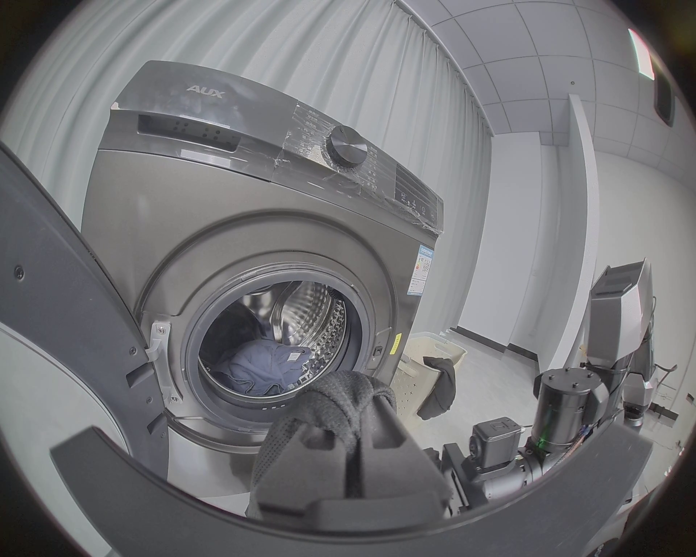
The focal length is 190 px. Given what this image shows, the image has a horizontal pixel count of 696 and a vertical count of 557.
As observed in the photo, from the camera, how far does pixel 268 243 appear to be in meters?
0.223

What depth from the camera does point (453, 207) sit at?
1472mm

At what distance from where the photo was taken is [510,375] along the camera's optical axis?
124.4 centimetres

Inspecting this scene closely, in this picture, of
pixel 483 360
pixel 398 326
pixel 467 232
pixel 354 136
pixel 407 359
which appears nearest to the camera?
pixel 354 136

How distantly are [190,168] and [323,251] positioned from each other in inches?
7.72

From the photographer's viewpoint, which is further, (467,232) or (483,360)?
(467,232)

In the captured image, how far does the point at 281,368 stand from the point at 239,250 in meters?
0.410

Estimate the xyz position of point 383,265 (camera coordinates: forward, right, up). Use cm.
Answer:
(33.6, 6.5, 2.2)

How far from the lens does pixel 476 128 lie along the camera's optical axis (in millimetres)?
1575

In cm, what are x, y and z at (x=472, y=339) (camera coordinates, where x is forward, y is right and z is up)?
(209.8, 162.2, -81.0)

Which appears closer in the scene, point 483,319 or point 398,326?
point 398,326

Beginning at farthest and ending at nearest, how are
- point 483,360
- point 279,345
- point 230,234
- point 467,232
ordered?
point 467,232 > point 483,360 > point 279,345 > point 230,234

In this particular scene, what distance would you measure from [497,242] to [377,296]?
2.460 meters

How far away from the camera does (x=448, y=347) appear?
0.871 metres

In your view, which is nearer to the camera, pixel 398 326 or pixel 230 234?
pixel 230 234

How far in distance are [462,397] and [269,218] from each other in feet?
4.464

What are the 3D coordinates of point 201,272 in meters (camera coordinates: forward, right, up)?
(0.185, -0.169, 0.005)

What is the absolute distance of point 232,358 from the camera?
428 mm

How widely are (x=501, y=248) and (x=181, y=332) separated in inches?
108.46

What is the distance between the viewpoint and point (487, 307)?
200.4 centimetres

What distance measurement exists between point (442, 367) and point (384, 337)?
349 millimetres

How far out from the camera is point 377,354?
402mm

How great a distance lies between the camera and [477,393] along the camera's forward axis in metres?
0.979
